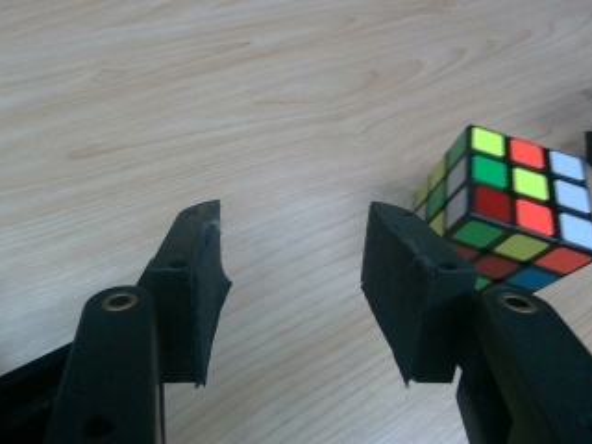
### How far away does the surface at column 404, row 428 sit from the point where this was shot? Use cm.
About 17.3 centimetres

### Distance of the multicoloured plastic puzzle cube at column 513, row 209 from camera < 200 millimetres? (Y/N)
Y

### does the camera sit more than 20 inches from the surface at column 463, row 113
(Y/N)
N

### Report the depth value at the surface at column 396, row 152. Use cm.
About 25.9 centimetres

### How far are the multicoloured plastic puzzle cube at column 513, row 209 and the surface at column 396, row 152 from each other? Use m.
About 0.098 metres

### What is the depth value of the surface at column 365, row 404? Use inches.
About 6.9 inches

